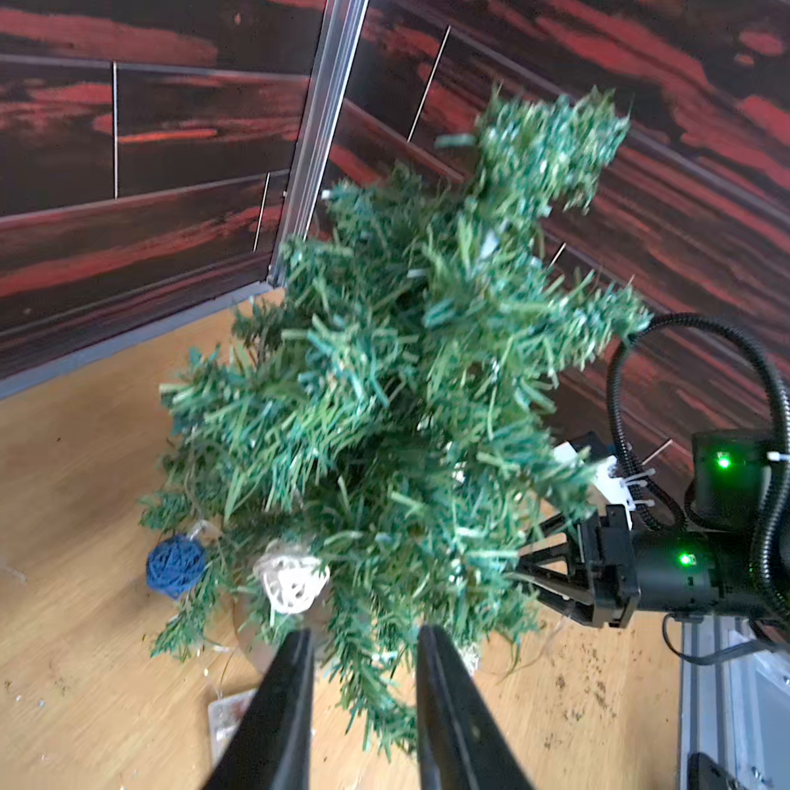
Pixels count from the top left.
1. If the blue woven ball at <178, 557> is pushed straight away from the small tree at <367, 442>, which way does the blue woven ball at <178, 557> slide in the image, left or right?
Left
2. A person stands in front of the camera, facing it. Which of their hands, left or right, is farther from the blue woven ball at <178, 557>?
Left
